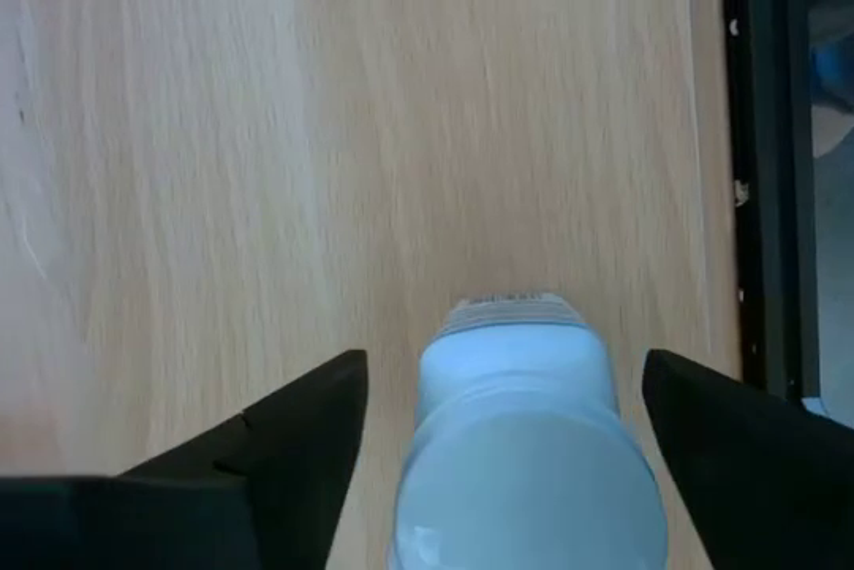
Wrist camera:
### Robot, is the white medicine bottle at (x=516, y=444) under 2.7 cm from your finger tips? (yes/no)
no

